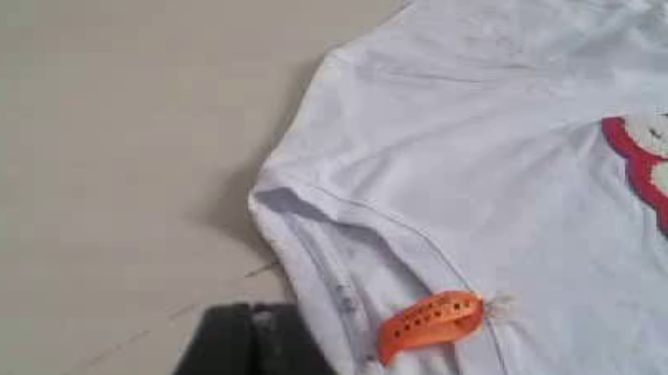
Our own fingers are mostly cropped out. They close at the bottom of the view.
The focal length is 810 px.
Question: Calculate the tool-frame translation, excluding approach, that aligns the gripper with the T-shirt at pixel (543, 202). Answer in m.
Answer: 0.149m to the right; 0.097m down

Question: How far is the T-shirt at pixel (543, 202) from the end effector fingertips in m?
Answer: 0.325m

